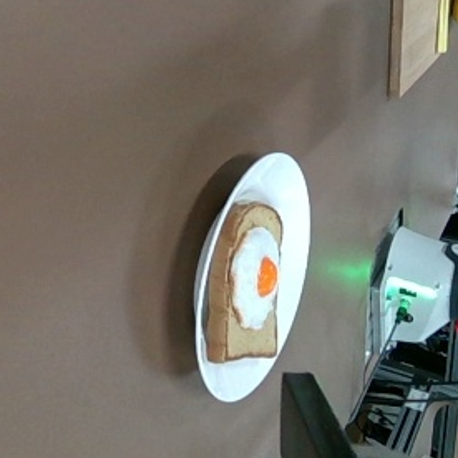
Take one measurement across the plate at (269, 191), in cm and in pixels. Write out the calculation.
True size ≈ 21.9 cm
Edge pixels: (222, 401), (277, 153)
Apparent size = √((277 − 222)² + (401 − 153)²) = 254 px
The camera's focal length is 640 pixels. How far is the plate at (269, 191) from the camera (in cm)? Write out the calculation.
Distance = focal length × true size / apparent size = 640 × 21.9 / 254 = 55.2 cm
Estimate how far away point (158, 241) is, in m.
0.486
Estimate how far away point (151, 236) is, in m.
0.476
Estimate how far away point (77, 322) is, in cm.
41.4
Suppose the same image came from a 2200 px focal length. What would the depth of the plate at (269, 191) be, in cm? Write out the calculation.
Distance = focal length × true size / apparent size = 2200 × 21.9 / 254 = 189.7 cm
